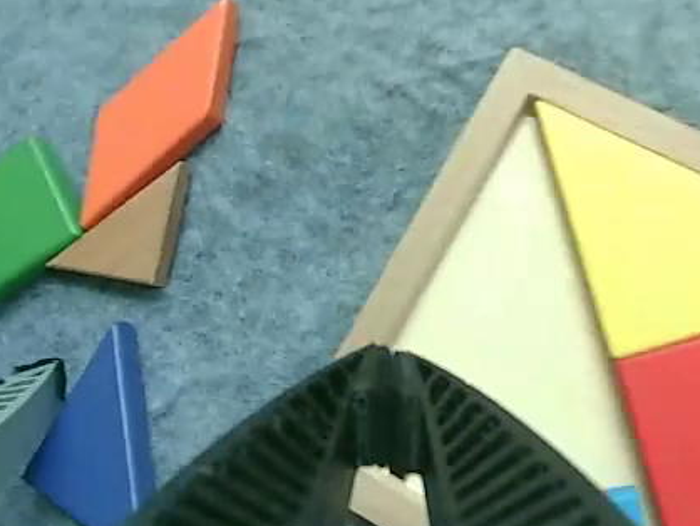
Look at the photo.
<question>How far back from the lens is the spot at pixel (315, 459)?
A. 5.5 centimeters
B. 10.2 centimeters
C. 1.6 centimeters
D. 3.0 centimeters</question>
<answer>B</answer>
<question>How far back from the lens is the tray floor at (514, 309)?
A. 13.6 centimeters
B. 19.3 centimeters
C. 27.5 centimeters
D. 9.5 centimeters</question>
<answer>B</answer>
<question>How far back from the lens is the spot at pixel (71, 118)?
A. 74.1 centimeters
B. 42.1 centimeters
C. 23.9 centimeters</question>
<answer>C</answer>
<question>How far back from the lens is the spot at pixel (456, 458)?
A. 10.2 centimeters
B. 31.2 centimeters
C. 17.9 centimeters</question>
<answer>A</answer>
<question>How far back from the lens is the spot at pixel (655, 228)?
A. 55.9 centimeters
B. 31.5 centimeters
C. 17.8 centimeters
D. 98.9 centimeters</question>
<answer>C</answer>
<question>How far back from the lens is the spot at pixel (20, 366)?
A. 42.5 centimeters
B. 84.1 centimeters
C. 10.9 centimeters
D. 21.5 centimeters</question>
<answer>D</answer>
